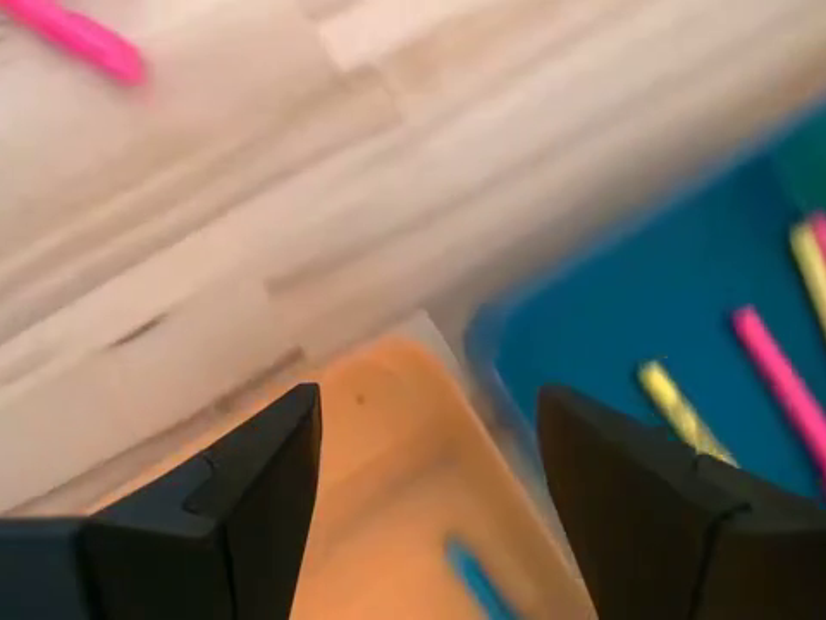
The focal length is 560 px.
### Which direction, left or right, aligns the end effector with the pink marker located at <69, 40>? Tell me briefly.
Left!

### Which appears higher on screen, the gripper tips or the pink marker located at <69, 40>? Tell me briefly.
The pink marker located at <69, 40> is higher in the camera image.

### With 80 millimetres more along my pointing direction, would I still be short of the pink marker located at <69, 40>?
yes

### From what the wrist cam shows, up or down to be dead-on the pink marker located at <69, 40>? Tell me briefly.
Up, as the camera sees it.

